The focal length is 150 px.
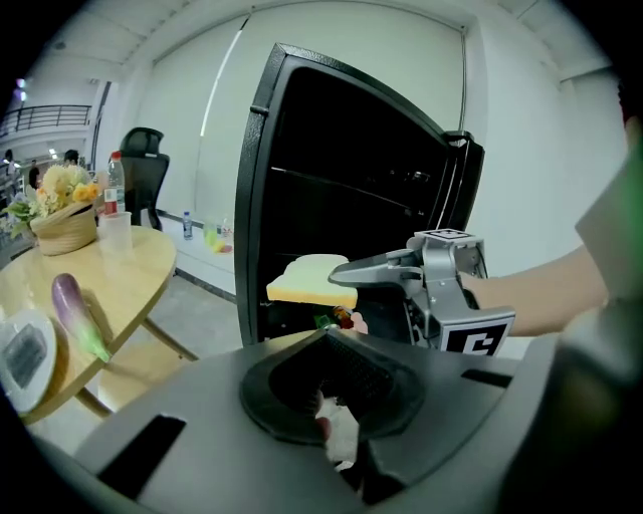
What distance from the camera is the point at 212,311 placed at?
898 mm

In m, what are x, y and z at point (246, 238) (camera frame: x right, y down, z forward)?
(-0.101, -0.023, 0.189)

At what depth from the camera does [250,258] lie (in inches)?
7.96

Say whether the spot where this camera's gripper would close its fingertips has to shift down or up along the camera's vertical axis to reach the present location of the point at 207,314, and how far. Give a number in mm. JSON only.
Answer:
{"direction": "down", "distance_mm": 359}

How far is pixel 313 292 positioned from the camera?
178mm

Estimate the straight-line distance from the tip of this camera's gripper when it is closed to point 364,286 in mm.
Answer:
75

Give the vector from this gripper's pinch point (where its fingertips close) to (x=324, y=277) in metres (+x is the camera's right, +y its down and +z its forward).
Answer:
(-0.006, -0.023, 0.094)

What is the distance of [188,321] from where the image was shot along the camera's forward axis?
0.752 meters

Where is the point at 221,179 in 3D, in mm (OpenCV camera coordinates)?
(-738, -558, 919)

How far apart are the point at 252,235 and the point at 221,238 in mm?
1027

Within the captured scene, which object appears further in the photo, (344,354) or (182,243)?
(182,243)

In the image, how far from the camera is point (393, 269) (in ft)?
0.496

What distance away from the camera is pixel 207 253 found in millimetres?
926

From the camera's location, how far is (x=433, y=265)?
0.117 metres

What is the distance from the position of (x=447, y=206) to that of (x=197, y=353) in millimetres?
1222

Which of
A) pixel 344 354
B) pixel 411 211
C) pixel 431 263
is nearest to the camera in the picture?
pixel 344 354

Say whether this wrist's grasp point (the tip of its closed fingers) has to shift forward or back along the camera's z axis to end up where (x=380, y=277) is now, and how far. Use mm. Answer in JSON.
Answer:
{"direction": "forward", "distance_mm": 50}

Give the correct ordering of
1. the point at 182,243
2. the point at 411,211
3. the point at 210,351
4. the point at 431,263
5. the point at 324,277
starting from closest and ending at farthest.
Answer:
the point at 431,263, the point at 324,277, the point at 411,211, the point at 210,351, the point at 182,243

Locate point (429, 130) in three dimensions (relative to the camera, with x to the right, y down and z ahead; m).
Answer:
(0.193, -0.228, 0.193)

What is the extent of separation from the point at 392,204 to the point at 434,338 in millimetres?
244

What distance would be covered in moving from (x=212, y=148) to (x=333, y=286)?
135.7 centimetres

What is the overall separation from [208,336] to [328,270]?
39.53 inches

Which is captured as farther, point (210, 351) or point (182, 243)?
point (182, 243)

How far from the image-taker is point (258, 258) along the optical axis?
207mm

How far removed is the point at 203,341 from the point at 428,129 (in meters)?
1.277

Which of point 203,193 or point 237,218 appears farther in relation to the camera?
point 203,193

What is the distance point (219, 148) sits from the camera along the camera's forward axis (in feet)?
2.752
